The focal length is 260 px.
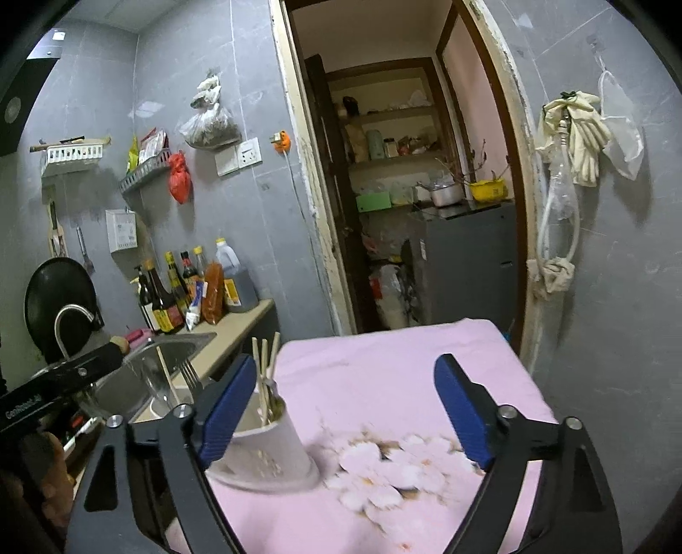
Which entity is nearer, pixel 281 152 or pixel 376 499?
pixel 376 499

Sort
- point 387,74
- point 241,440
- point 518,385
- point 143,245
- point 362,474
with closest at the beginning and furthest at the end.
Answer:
point 241,440 < point 362,474 < point 518,385 < point 143,245 < point 387,74

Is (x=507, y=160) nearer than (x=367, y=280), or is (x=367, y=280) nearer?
(x=507, y=160)

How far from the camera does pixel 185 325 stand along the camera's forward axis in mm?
818

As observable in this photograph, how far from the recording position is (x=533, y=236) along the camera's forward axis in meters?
0.70

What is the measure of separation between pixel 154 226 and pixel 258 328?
640 mm

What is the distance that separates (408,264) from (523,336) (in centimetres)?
101.2

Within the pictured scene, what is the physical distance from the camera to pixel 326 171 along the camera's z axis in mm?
819

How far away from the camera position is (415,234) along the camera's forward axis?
4.445 ft

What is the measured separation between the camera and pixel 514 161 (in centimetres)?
69.1

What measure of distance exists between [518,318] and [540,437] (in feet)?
3.56

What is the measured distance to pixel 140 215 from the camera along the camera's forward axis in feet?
2.74

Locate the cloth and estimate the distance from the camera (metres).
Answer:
(384, 383), 0.401 metres

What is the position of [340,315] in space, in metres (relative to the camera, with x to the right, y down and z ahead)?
(-0.008, 0.095, 0.902)

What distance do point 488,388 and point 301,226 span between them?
685 millimetres

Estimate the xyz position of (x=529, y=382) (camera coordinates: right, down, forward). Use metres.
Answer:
(0.291, 0.147, 0.313)

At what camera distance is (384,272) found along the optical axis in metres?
1.79

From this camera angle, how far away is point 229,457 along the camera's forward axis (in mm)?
212
